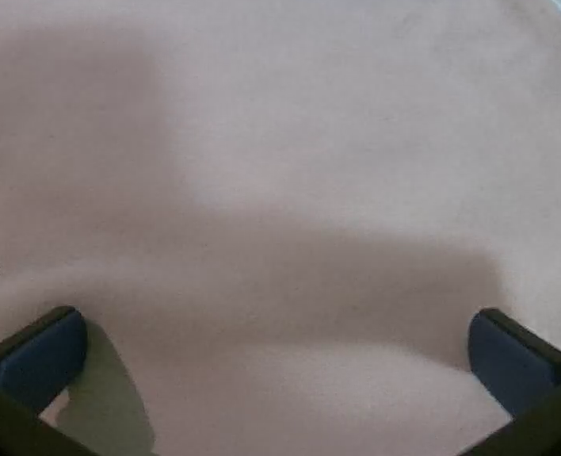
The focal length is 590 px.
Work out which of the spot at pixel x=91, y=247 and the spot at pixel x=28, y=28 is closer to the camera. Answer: The spot at pixel x=91, y=247 sits closer.
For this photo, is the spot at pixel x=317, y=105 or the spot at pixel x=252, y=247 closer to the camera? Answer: It looks like the spot at pixel x=252, y=247 is nearer.
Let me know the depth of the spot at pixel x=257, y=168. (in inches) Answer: Roughly 7.0 inches from the viewpoint.
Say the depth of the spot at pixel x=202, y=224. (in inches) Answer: I'd estimate 6.5 inches.
